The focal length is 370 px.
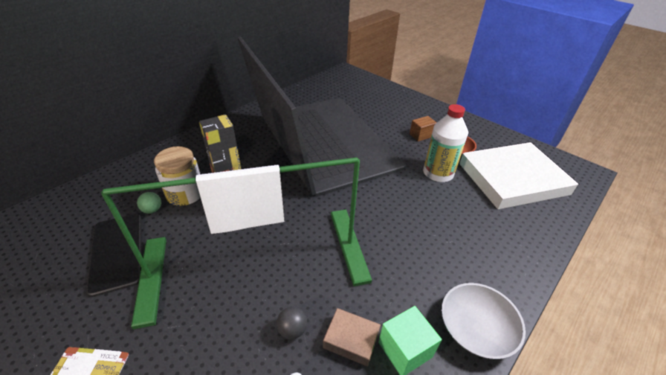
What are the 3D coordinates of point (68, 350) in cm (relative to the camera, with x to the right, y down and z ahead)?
(-35.8, 22.0, 49.6)

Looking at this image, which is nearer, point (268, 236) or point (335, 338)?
point (335, 338)

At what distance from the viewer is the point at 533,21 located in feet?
4.996

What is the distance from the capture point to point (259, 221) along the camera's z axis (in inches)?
21.04

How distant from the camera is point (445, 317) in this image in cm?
52.3

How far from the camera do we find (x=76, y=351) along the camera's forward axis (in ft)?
1.622

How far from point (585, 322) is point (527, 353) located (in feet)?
0.876

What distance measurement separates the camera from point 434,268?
61.1cm

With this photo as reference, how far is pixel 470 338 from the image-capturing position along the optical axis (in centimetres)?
52.0

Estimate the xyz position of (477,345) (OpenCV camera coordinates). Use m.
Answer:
(0.203, 0.222, 0.513)

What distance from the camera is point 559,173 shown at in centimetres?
76.0

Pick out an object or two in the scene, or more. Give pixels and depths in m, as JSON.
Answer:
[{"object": "bottle", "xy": [446, 145], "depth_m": 0.717}, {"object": "box", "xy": [351, 336], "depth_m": 0.497}, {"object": "jar", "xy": [178, 169], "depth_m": 0.645}, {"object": "bowl", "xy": [483, 321], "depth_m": 0.540}]

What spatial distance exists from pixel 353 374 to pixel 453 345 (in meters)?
0.149

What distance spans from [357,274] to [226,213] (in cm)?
22.8

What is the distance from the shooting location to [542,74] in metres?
1.597

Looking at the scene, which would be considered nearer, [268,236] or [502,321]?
[502,321]

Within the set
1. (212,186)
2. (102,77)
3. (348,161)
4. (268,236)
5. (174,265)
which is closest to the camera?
(212,186)

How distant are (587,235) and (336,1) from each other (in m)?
1.388
